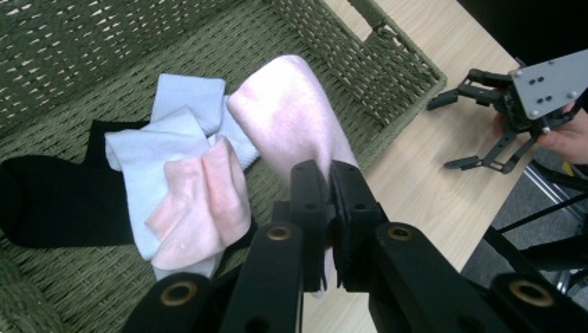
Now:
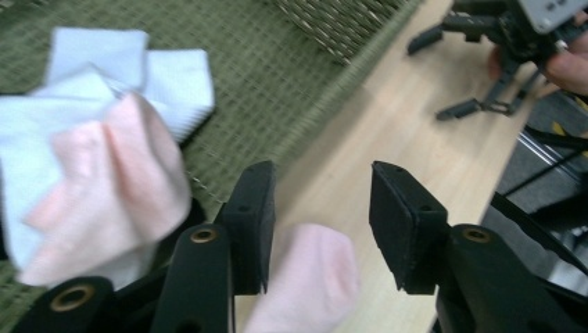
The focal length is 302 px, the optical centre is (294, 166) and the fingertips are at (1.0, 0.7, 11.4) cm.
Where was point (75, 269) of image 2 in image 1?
[185, 264]
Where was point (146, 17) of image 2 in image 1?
[223, 66]
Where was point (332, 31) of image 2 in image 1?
[367, 90]
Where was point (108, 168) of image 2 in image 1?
[204, 192]
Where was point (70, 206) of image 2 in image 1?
[175, 215]
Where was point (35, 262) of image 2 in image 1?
[164, 255]
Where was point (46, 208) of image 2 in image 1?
[158, 215]
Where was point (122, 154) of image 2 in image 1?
[211, 182]
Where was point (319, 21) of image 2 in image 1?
[358, 81]
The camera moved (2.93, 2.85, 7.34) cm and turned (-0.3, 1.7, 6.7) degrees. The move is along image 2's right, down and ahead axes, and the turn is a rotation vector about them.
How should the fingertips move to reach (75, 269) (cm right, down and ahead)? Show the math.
Match in image 1: (185, 264)
Lens distortion: small
With the camera's turn undone = (185, 264) rotated by (0.3, -1.7, -6.7) degrees = (187, 276)
Parallax in x = 187 - 75 = 112 px
Pixels from centre = 187 - 294 = -107 px
Depth = (focal length × move right - pixels from centre × move ahead) / parallax = (302 × 2.93 - (-107) × 7.34) / 112 = (884.86 - (-785.38)) / 112 = 1670.24 / 112 = 14.9 cm
Right of the camera = (x - centre x) × depth / focal length = (75 - 294) × 14.9 / 302 = -10.8 cm
Down from the camera = (y - centre y) × depth / focal length = (269 - 166) × 14.9 / 302 = 5.1 cm
Offset = (right, down, depth) - fingertips = (-10.8, 5.1, 14.9) - (1.0, 0.7, 11.4) = (-11.8, 4.4, 3.5) cm
Between the fingers? no
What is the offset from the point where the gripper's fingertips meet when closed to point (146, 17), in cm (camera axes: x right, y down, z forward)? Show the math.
Match in image 1: (223, 66)
Lens distortion: small
With the camera's turn undone = (223, 66) rotated by (0.3, -1.7, -6.7) degrees = (202, 73)
Parallax in x = 202 - 146 = 56 px
Pixels from centre = 202 - 294 = -92 px
Depth = (focal length × move right - pixels from centre × move ahead) / parallax = (302 × 2.93 - (-92) × 7.34) / 56 = (884.86 - (-675.28)) / 56 = 1560.14 / 56 = 27.9 cm
Right of the camera ≈ -13.8 cm
Down from the camera ≈ -14.0 cm
Offset = (right, down, depth) - fingertips = (-13.8, -14.0, 27.9) - (1.0, 0.7, 11.4) = (-14.8, -14.7, 16.5) cm
Between the fingers? no
